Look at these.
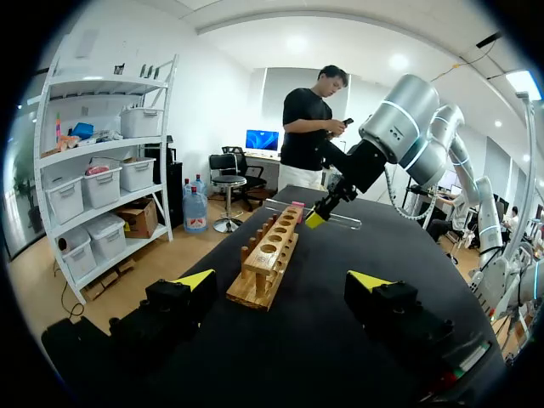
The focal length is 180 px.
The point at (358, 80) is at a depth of 2.106 m.
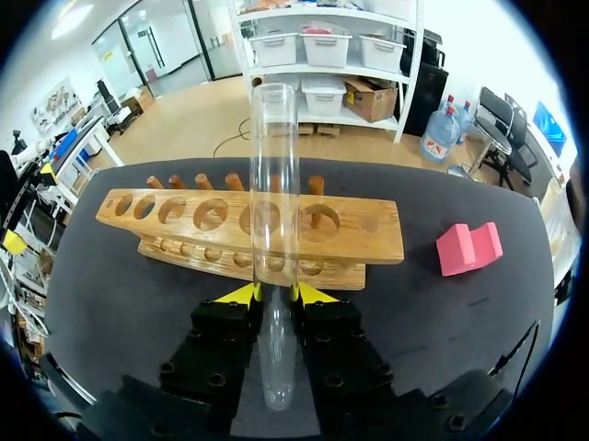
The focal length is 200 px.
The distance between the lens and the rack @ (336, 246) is 0.087 m.
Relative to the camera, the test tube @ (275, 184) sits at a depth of 0.088 m.
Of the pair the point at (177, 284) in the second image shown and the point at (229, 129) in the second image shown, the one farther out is the point at (229, 129) in the second image shown.
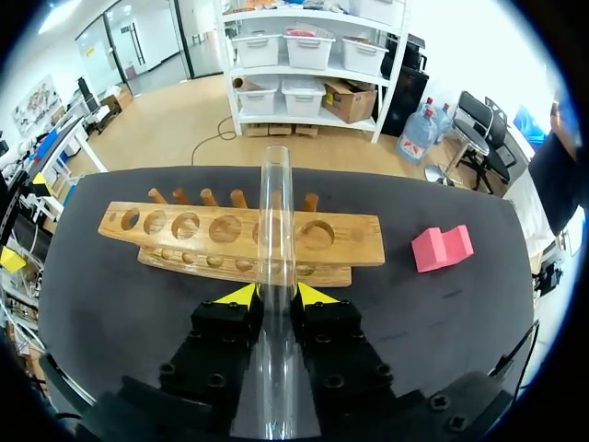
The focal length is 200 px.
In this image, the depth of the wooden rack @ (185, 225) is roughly 0.132 m.
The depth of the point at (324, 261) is 0.111 m.
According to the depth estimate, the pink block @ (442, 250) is 0.158 m from the camera.
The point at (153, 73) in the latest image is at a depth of 2.410 m.
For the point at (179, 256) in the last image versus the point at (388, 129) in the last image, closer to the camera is the point at (179, 256) in the last image.
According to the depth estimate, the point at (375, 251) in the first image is 0.425 m from the camera.
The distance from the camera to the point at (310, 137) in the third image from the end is 1.097 m.
